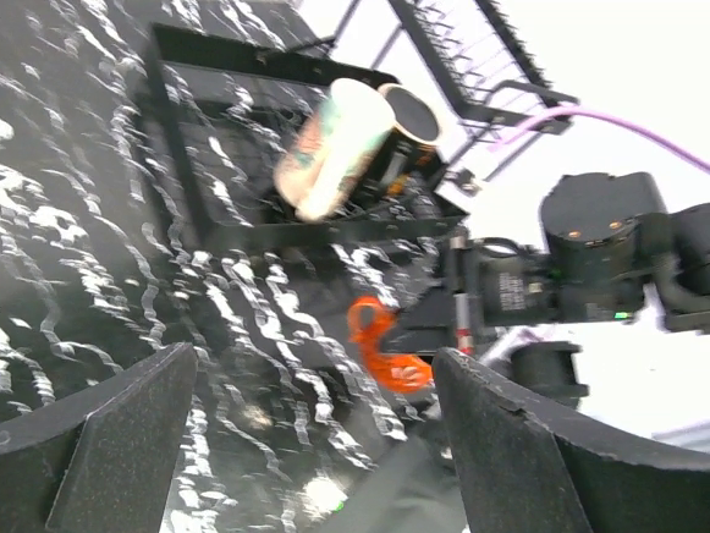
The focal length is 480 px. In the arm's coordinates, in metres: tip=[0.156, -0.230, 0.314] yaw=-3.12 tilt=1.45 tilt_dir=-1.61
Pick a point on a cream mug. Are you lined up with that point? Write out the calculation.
Cream mug: at (317, 174)
Spot straight below the gripper: (139, 506)
Error right in the picture ≈ 0.107 m
Error up in the picture ≈ 0.344 m
Picture right, in the arm's axes = (cos(yaw), sin(yaw)) = (cos(-3.12), sin(-3.12)) = (-1.000, -0.022)
Picture up, in the arm's axes = (-sin(yaw), cos(yaw)) = (0.022, -1.000)
Move = error right × picture right + error up × picture up = 0.107 × (-1.000, -0.022) + 0.344 × (0.022, -1.000) = (-0.099, -0.346) m
New position = tip + move = (0.156, -0.230) + (-0.099, -0.346) = (0.057, -0.576) m
Length of the move = √((-0.099)² + (-0.346)²) = 0.360 m
Lined up (within 0.02 m)? 0.360 ≥ 0.02, so no
